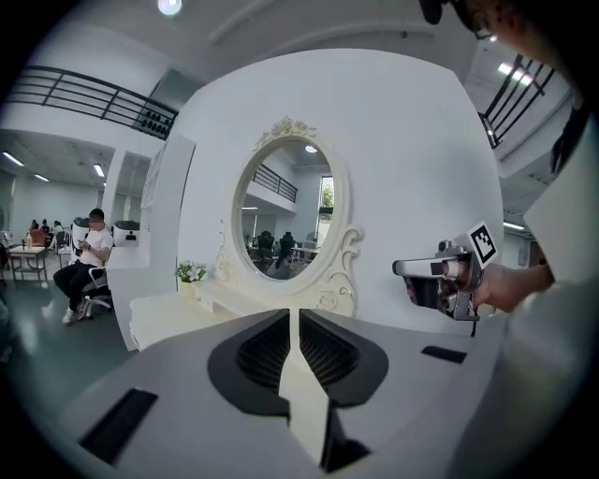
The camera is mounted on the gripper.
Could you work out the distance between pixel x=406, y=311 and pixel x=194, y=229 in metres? 1.261 m.
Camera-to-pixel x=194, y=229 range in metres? 0.899 m.
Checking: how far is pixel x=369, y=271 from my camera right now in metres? 0.407 m.
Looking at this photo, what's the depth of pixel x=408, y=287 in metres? 0.215 m.
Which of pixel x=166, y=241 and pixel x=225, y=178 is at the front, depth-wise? Pixel x=225, y=178.
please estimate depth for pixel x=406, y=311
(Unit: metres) 0.344 m.
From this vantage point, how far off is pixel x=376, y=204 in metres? 0.403 m.
